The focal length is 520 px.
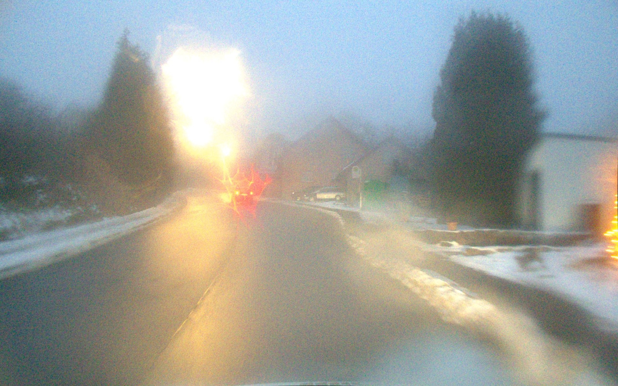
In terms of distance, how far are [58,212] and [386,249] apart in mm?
11519

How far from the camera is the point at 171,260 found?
1143cm

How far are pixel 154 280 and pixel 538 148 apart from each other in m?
15.2

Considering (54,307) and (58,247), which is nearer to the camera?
(54,307)

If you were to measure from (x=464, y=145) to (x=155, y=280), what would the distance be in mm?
15880

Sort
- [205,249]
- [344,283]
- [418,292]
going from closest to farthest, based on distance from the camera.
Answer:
[418,292] < [344,283] < [205,249]

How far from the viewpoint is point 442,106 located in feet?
75.8

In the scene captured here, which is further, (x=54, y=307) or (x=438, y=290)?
(x=438, y=290)

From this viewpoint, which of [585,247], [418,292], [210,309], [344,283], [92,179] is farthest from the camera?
[92,179]

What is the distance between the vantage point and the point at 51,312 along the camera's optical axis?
6.46 metres

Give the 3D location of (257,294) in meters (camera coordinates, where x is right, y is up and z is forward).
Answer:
(-0.85, -1.50, 7.81)

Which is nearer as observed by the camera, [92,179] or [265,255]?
[265,255]

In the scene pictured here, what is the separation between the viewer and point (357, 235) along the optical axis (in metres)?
16.2

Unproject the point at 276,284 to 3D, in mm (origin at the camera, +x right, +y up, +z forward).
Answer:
(-610, -1490, 8569)

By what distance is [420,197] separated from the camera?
30678 millimetres

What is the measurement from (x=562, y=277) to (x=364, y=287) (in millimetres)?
3466

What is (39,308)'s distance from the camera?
677cm

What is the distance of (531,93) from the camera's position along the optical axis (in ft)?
70.1

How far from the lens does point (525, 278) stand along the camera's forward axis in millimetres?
9054

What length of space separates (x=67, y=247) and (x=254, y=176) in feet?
194

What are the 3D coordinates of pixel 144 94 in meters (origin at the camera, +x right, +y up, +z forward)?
(-11.58, 6.21, 35.37)

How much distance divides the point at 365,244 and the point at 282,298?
6820mm

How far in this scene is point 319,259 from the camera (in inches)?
475
